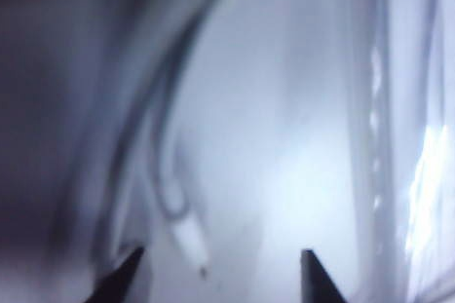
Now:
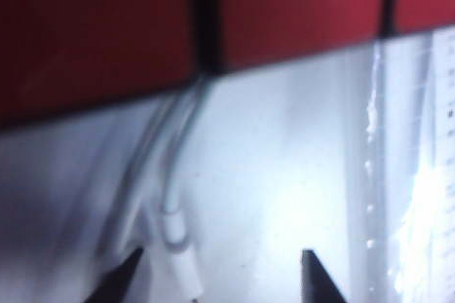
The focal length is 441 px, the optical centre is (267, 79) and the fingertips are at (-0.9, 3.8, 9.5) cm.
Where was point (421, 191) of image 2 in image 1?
[429, 147]
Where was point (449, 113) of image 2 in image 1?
out of view
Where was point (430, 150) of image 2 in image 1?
[438, 100]
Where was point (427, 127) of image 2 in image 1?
[435, 74]
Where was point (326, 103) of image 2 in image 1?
[327, 57]
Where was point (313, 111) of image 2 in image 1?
[313, 61]
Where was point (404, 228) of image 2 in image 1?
[413, 185]
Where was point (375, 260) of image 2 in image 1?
[383, 222]
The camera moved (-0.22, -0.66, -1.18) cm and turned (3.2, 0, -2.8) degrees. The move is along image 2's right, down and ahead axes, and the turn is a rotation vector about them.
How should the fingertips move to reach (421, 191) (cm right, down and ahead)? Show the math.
Same point in image 1: (429, 147)
Lens distortion: small, but the shift is too small to rely on once the turn is undone
Estimated depth: about 14.7 cm
Right of the camera = (x - centre x) * depth / focal length = (421 - 267) * 14.7 / 441 = 5.1 cm
Down from the camera = (y - centre y) * depth / focal length = (191 - 79) * 14.7 / 441 = 3.7 cm
From the fingertips = (right, down, depth) - fingertips = (5.1, 3.7, 14.7) - (-0.9, 3.8, 9.5) = (6.0, -0.1, 5.2) cm
Between the fingers? no
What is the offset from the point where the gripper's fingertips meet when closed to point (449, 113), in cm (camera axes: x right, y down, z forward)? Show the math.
Same point in image 1: out of view, so can't triangulate
Estimated depth: about 13.8 cm
Right of the camera = (x - centre x) * depth / focal length = (449 - 267) * 13.8 / 441 = 5.7 cm
Down from the camera = (y - centre y) * depth / focal length = (113 - 79) * 13.8 / 441 = 1.1 cm
From the fingertips = (right, down, depth) - fingertips = (5.7, 1.1, 13.8) - (-0.9, 3.8, 9.5) = (6.6, -2.7, 4.3) cm
Between the fingers? no
